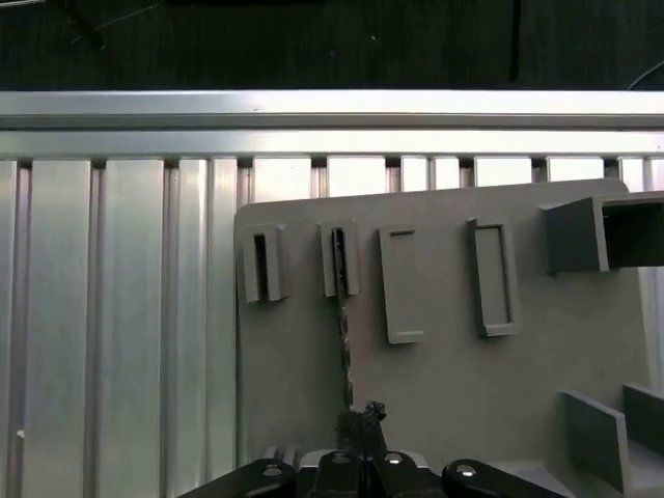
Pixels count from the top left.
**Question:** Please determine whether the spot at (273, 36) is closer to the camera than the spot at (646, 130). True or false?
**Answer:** false

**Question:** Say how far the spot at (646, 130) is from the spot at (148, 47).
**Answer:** 45.4 inches

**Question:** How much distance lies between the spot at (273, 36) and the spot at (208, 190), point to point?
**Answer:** 39.4 inches

